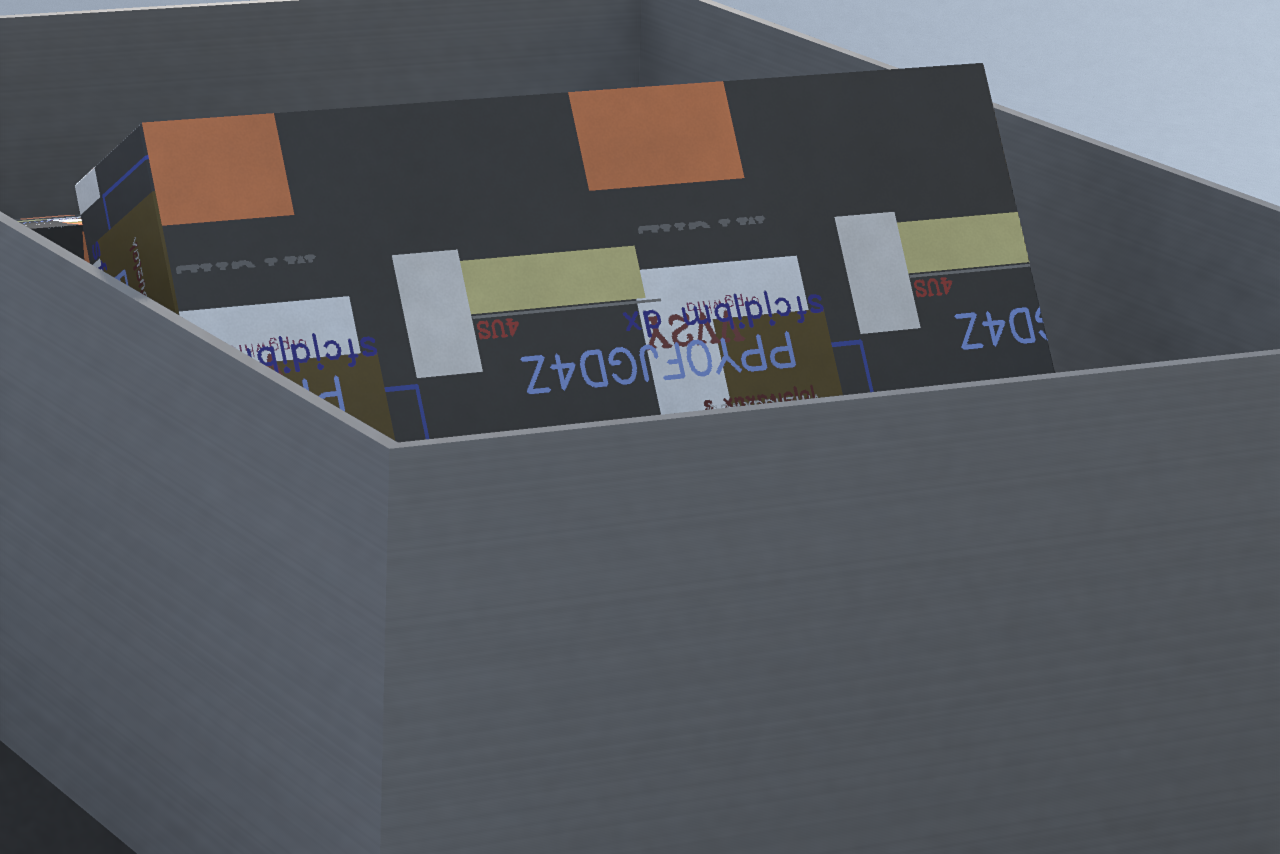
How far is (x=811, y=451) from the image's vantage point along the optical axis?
1.37 metres

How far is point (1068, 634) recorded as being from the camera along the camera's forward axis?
1430 millimetres

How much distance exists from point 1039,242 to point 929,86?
12.3 centimetres

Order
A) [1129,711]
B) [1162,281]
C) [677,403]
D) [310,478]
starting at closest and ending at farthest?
1. [310,478]
2. [1129,711]
3. [677,403]
4. [1162,281]

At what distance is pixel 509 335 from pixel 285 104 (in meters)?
0.40

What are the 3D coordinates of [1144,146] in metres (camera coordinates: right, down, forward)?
(0.566, -0.315, 5.590)

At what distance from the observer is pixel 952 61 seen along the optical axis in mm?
6034

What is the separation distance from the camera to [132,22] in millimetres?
1895

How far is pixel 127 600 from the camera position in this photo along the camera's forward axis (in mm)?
1482

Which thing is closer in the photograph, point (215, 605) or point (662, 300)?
point (215, 605)

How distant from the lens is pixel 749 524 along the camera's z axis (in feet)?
4.49

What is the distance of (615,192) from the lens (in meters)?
1.59

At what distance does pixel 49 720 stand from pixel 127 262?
0.475 feet

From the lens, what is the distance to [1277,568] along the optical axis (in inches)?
57.49

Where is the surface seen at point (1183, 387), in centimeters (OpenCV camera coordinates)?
(15.6, -1.1, 142.7)

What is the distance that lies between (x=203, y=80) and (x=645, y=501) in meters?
0.61

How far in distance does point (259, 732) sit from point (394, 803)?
8.0 cm

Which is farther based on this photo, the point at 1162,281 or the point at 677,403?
the point at 1162,281

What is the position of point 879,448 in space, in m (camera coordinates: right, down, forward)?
(0.067, 0.006, 1.383)

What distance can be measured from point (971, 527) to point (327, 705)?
190 millimetres

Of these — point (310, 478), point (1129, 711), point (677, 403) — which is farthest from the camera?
point (677, 403)

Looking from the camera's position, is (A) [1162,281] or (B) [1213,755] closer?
(B) [1213,755]

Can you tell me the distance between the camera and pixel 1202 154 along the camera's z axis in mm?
5559
